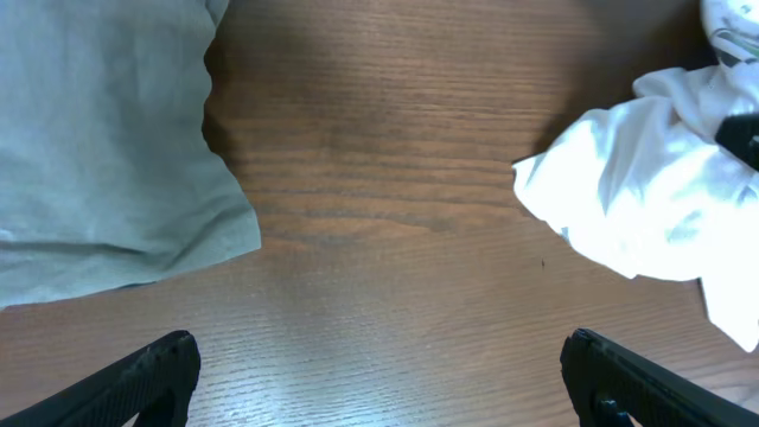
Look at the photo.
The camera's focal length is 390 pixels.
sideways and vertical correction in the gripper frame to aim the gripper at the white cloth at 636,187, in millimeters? 175 mm right, then 27 mm down
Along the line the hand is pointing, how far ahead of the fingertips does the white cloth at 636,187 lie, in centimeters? 17.4 cm
